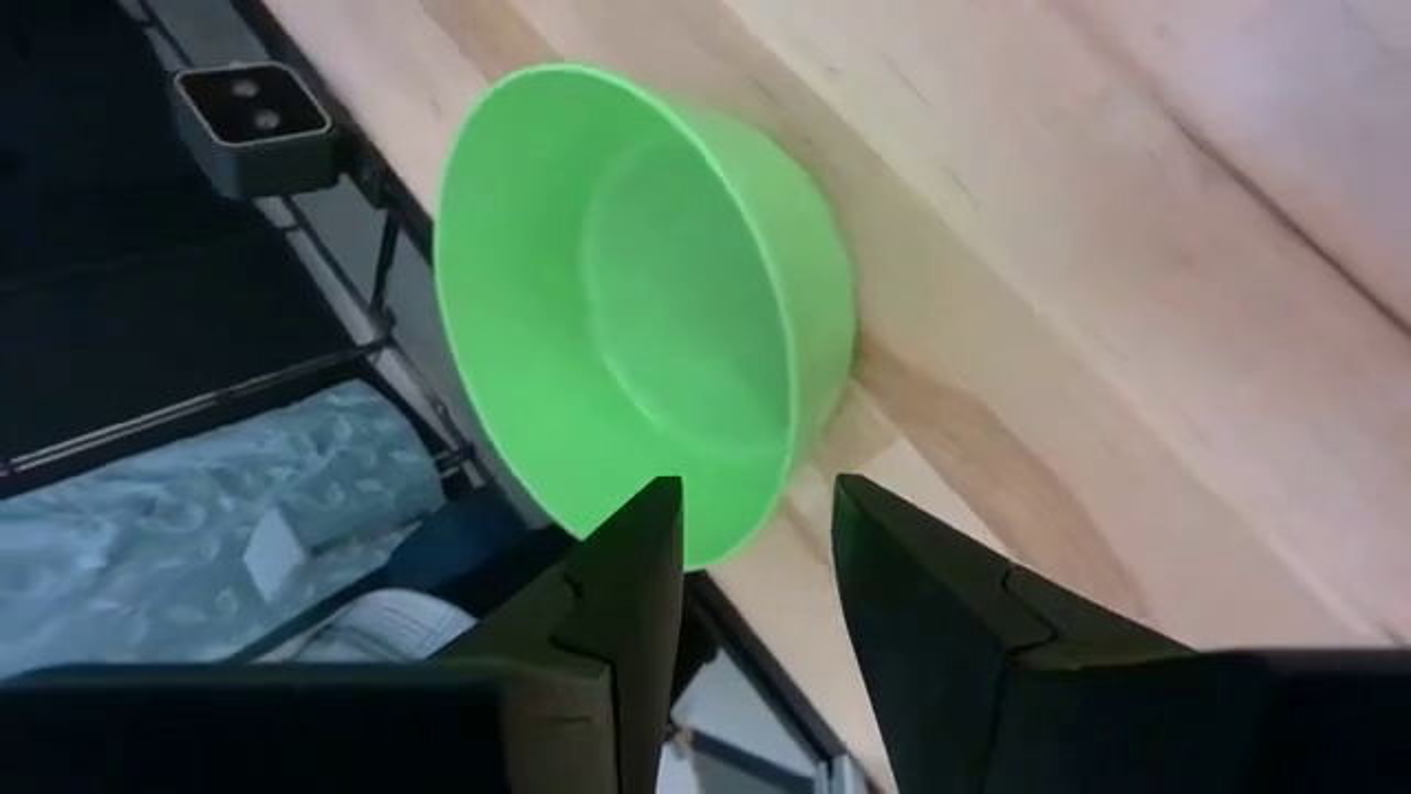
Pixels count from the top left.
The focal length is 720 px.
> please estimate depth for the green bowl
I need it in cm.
About 21.4 cm from the camera.
